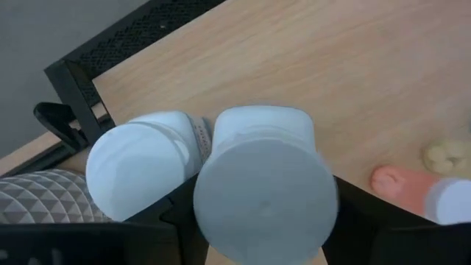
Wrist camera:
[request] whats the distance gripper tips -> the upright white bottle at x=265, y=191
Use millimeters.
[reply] Distance is 44 millimeters.
